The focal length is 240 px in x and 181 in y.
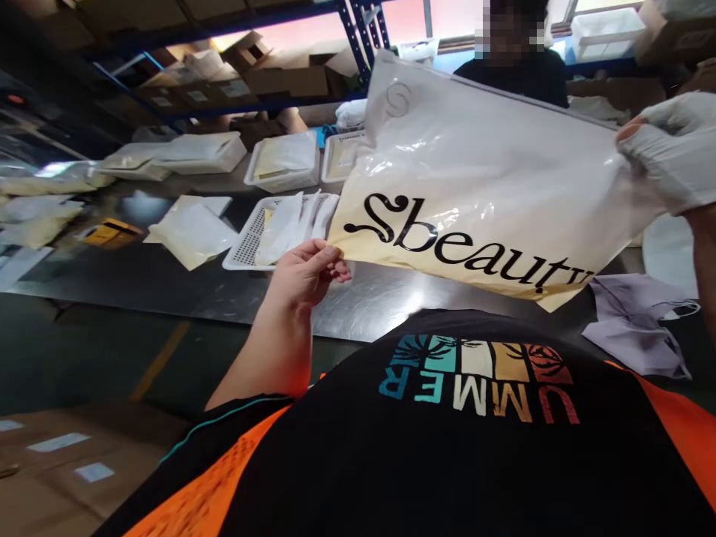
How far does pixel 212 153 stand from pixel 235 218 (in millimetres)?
521

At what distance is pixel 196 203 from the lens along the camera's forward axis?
4.273 feet

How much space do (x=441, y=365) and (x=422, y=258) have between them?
146 mm

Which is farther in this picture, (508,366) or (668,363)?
(668,363)

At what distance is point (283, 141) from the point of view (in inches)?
47.00

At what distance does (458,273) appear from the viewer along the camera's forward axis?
0.843ft

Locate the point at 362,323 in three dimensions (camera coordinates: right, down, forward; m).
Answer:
(0.019, 0.223, 0.735)

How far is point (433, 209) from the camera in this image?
0.810 ft

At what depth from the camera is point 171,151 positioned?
4.651ft

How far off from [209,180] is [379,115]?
1635 mm

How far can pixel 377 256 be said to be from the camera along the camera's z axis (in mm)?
288

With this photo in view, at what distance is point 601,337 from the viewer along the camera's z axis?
42.7 centimetres

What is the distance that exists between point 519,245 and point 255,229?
955 mm

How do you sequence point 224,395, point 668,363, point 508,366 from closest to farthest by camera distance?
point 508,366 → point 224,395 → point 668,363

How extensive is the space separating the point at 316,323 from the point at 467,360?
636 mm

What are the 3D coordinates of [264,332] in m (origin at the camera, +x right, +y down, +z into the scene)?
(-0.110, 0.105, 0.328)

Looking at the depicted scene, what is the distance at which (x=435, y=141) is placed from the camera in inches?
8.72

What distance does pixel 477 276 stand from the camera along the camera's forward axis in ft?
0.830

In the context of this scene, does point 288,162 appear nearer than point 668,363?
No

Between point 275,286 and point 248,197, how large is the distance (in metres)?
1.559

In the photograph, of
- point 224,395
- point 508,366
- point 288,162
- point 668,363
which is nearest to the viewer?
point 508,366

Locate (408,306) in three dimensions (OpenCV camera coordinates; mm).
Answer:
(156, 155, 718)
